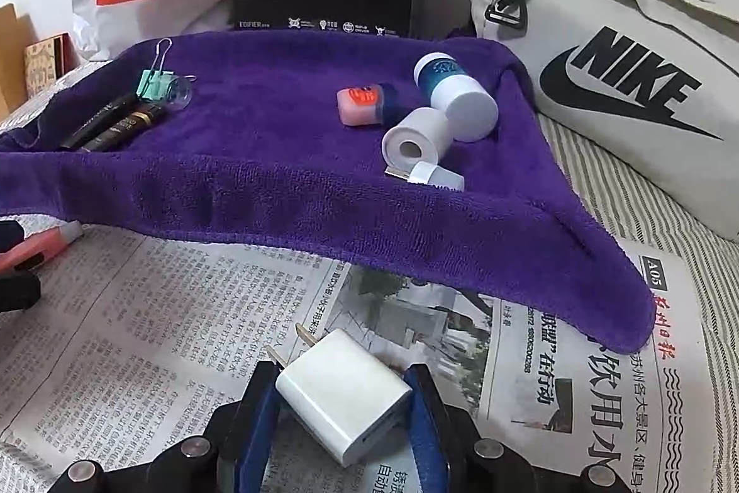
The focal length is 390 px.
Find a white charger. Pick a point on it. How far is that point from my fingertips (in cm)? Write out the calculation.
Where the fingertips would meet: at (344, 383), depth ≈ 12.9 cm
White charger: at (345, 398), depth ≈ 9.9 cm
Ahead = object depth - fingertip depth = 9.9 - 12.9 = -3.0 cm
Right of the fingertips ≈ 0.0 cm
Down from the fingertips ≈ -0.4 cm
Total distance = √(ahead² + right² + down²) = √((-3.0)² + 0.0² + (-0.4)²) = 3.0 cm
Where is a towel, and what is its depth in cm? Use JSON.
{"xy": [261, 162], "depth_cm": 14.0}
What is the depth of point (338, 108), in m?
0.241
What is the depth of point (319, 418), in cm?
9.7
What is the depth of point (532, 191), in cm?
14.5
